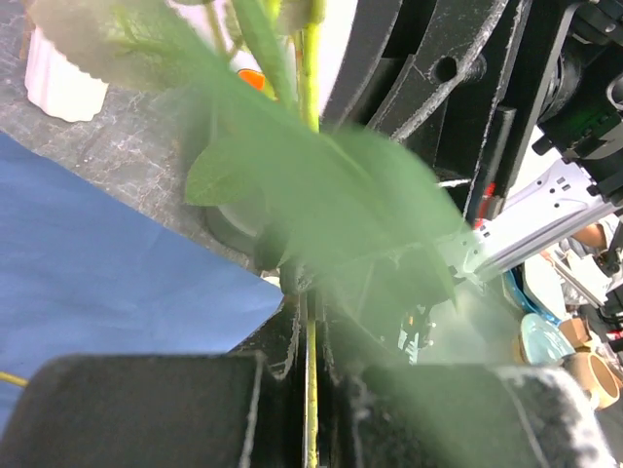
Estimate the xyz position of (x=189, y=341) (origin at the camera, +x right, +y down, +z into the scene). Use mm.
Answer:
(-136, 113, 405)

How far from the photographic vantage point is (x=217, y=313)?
1.429ft

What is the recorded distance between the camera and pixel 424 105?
0.118 meters

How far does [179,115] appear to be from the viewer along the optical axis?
0.602 metres

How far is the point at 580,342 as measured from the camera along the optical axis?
8.430 feet

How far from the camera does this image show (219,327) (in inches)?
16.95

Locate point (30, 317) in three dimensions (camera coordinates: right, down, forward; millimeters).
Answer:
(-254, 72, 334)

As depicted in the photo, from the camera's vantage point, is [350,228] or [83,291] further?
[83,291]

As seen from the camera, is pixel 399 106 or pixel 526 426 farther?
pixel 399 106

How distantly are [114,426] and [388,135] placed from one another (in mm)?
110

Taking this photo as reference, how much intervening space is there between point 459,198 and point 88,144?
0.479 meters

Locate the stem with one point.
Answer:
(311,58)

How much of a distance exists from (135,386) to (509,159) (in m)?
0.153

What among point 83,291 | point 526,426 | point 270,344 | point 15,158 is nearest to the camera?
point 526,426

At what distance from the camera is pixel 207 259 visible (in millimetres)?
466

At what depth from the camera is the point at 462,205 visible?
15.0 cm

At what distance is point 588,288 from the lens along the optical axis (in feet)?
4.206
